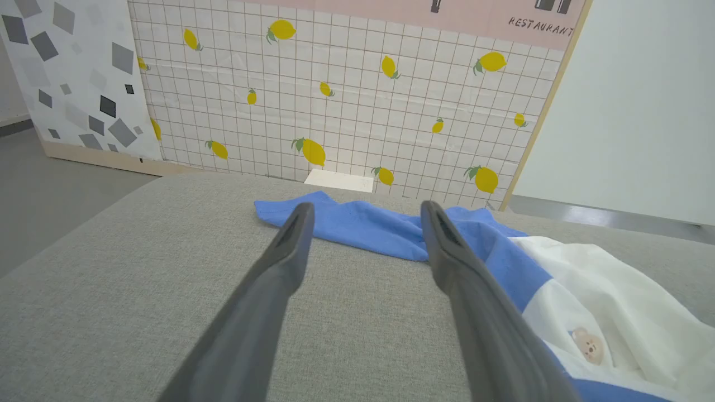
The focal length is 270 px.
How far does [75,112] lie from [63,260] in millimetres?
1081

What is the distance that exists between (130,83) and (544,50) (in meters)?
1.27

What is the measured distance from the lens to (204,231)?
315 mm

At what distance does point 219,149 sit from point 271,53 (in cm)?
39.3

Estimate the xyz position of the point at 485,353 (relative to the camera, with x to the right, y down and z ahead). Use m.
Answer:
(0.034, 0.042, 0.070)

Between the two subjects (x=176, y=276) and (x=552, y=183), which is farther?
(x=552, y=183)

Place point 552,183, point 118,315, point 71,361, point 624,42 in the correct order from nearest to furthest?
point 71,361
point 118,315
point 624,42
point 552,183

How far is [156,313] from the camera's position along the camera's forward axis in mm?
218

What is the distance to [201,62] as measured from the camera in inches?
33.12

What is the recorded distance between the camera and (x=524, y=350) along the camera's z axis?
0.06 m

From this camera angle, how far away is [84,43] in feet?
2.75

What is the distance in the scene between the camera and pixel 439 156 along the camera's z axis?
903 mm

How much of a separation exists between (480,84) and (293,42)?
55.0 centimetres

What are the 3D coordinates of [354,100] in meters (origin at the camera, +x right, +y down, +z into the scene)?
(-0.003, -0.277, 0.850)

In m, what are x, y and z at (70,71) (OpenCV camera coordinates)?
(-0.968, -0.405, 0.886)

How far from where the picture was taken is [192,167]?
3.329ft

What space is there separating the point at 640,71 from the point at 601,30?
217 mm

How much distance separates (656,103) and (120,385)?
1.50 meters

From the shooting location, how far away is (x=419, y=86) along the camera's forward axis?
811 millimetres

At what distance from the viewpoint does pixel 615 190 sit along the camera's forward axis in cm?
109.1

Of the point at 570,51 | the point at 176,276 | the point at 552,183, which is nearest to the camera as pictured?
the point at 176,276

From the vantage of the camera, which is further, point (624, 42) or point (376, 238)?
point (624, 42)

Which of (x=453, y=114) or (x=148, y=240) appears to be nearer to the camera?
(x=148, y=240)
